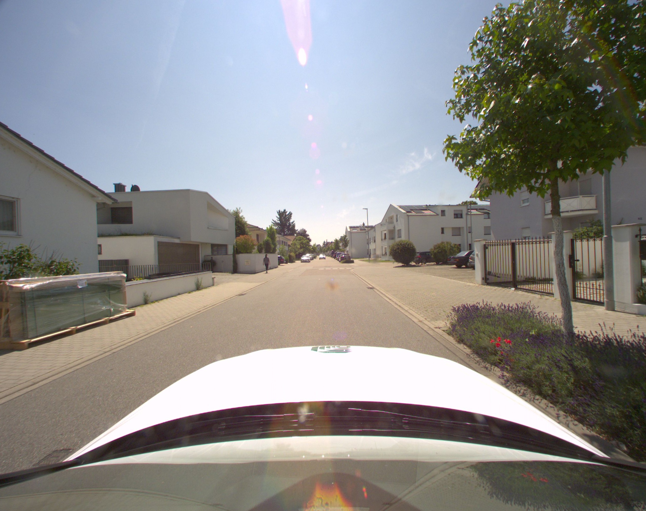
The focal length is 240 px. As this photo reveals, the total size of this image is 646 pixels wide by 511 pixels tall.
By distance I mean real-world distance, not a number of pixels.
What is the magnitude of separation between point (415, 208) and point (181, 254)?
36.7m

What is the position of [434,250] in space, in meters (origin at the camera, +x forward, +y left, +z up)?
(23.99, -10.61, 0.30)

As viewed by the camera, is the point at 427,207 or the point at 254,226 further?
the point at 427,207

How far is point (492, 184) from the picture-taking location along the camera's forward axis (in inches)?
155

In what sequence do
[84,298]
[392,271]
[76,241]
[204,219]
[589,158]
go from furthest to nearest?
[204,219], [392,271], [76,241], [84,298], [589,158]

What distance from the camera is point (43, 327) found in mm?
4755

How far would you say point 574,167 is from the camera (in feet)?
9.92

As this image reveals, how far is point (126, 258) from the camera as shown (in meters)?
15.9

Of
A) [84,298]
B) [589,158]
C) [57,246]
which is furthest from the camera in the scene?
[57,246]

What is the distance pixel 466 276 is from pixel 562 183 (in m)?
10.6

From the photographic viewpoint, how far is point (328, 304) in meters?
7.35

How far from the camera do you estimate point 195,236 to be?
19.6m

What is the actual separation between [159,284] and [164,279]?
0.88 ft

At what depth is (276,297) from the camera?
30.0ft

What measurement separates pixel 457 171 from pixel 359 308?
4.39 m

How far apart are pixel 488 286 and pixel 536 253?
3013mm

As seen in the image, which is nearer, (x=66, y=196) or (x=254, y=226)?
(x=66, y=196)

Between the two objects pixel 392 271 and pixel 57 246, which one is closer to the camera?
pixel 57 246

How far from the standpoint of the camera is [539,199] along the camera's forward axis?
1773 cm

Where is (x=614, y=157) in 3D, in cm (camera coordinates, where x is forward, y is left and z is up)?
(273, -325, 107)

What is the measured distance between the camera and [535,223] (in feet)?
59.8

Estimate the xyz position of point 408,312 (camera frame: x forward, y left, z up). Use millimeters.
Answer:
(6360, -2132, -1500)

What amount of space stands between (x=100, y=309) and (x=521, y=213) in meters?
25.6
